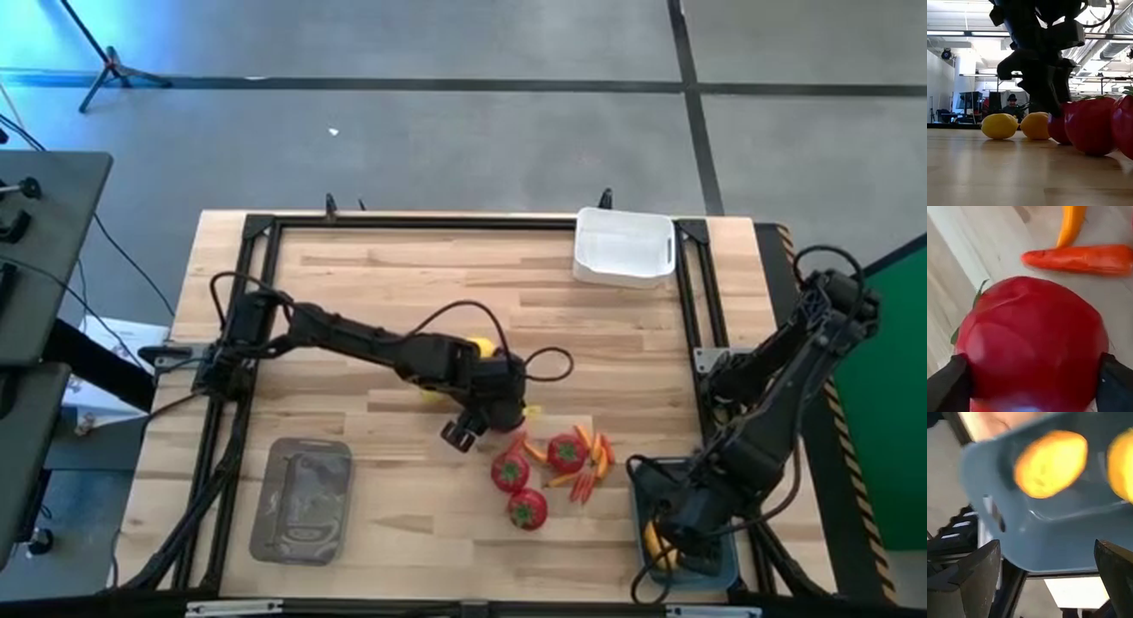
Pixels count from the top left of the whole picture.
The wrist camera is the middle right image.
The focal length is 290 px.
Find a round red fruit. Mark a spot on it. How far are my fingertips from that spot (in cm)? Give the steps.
Where the fingertips would meet: at (1033, 372), depth ≈ 11.0 cm
Round red fruit: at (1030, 355), depth ≈ 9.0 cm
Ahead = object depth - fingertip depth = 9.0 - 11.0 = -2.0 cm
Right of the fingertips ≈ -0.2 cm
Down from the fingertips ≈ -0.9 cm
Straight-line distance = √(ahead² + right² + down²) = √((-2.0)² + (-0.2)² + (-0.9)²) = 2.2 cm
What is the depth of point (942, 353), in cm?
14.7
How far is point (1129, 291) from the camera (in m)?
0.13
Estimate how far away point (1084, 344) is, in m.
0.10
